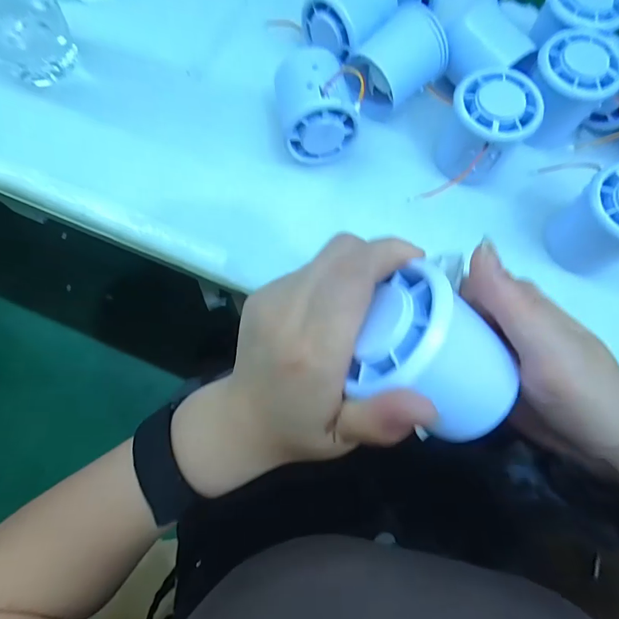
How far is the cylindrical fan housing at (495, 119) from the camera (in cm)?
27.7
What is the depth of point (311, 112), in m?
0.261
